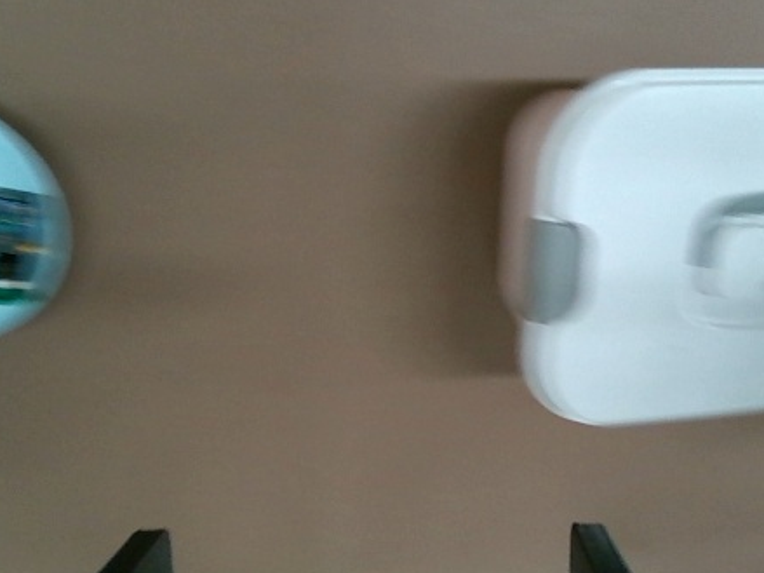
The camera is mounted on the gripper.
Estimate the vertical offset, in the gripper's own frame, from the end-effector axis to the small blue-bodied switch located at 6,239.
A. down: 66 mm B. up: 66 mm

B. up: 66 mm

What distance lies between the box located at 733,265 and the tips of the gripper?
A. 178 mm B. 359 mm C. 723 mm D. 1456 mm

B. 359 mm

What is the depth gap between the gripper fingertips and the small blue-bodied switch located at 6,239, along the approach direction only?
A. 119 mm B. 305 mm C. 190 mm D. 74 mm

B. 305 mm

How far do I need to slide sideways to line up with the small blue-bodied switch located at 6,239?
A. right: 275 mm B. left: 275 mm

B. left: 275 mm

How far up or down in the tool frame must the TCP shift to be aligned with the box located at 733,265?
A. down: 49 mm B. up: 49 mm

B. up: 49 mm

